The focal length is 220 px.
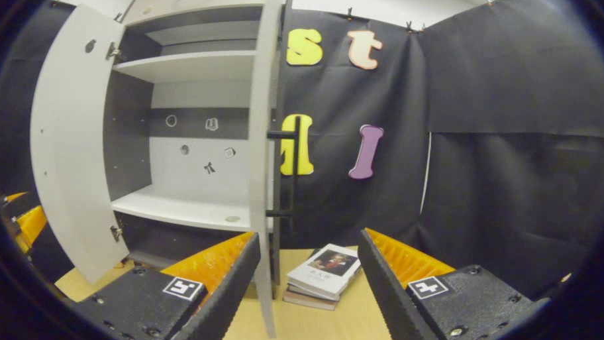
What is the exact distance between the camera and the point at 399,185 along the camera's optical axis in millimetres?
1054

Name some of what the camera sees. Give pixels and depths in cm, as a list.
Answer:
- black cloth wall (475,140): 72.4 cm

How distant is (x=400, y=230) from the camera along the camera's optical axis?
111.2 cm

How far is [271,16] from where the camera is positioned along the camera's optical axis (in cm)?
15.7

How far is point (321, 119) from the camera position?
0.96m

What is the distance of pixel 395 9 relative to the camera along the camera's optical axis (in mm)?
855

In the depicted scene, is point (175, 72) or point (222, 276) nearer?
point (222, 276)

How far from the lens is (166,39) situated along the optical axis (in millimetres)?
512

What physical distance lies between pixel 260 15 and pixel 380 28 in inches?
32.39

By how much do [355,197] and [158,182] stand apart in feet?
3.01

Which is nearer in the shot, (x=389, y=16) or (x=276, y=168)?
(x=276, y=168)

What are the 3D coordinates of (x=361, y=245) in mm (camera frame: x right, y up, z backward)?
(43, -64, -143)

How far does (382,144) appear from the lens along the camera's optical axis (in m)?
1.01

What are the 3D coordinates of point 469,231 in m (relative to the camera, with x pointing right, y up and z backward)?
(0.826, -0.374, -0.763)

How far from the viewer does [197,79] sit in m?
0.64

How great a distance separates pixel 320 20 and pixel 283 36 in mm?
757

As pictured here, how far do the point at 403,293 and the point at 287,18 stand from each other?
1.775 ft

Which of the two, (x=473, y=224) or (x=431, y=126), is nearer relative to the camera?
(x=473, y=224)
